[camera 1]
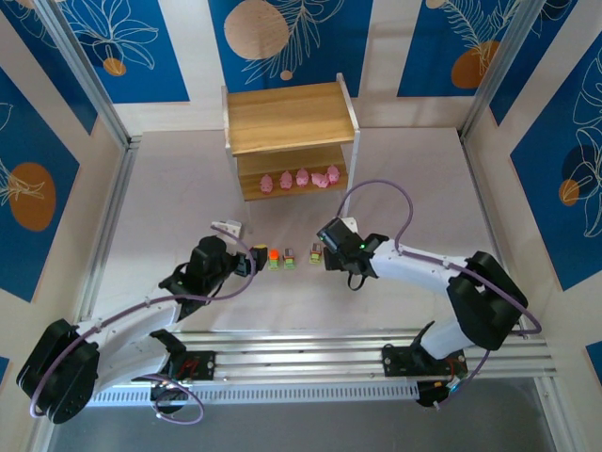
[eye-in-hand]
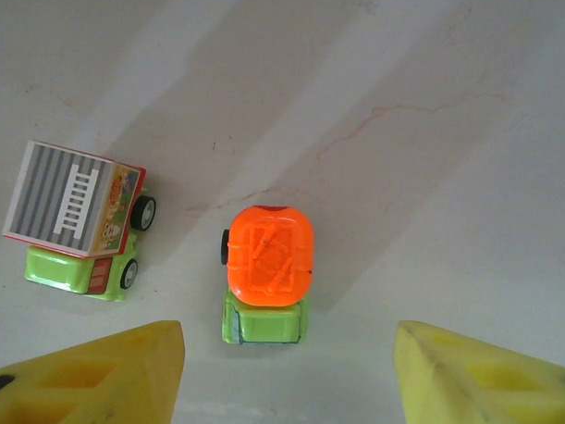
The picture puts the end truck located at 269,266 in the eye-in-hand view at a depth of 0.10 m.
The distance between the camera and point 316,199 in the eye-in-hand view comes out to 0.14 m.
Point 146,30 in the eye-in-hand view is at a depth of 0.14 m.
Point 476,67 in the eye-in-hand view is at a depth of 0.14 m.
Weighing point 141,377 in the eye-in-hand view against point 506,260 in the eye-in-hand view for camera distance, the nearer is point 141,377 in the eye-in-hand view.
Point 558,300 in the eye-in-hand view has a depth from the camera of 0.14 m.
